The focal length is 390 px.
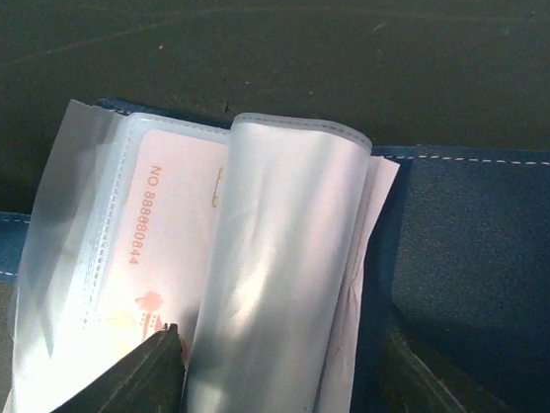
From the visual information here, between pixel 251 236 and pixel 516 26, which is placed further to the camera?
pixel 516 26

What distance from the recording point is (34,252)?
0.109 metres

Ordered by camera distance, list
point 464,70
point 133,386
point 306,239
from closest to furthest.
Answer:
point 133,386 → point 306,239 → point 464,70

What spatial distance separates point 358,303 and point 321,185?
33mm

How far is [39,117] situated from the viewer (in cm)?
12.8

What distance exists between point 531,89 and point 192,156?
11.0cm

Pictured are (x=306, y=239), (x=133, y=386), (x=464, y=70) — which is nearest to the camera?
(x=133, y=386)

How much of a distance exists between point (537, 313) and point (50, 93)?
6.24 inches

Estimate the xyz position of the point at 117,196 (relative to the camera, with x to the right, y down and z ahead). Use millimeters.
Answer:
(-43, -3, 106)

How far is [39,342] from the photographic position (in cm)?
10.4

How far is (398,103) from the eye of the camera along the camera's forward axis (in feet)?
0.412

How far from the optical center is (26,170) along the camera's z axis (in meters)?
0.126

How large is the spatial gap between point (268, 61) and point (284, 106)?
16mm

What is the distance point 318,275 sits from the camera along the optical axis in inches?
3.42

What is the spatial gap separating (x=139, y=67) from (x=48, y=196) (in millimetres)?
51

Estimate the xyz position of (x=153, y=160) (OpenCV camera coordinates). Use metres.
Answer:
(-0.034, -0.013, 0.107)

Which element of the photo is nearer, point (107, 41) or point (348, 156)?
point (348, 156)

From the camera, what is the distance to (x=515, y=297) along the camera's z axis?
0.096 m

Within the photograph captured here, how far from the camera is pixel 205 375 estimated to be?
0.086 metres

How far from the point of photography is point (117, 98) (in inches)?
5.03

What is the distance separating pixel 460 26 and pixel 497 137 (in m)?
0.039

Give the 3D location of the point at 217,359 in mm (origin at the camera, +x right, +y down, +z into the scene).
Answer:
(-13, 34, 86)

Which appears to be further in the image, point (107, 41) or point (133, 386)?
point (107, 41)
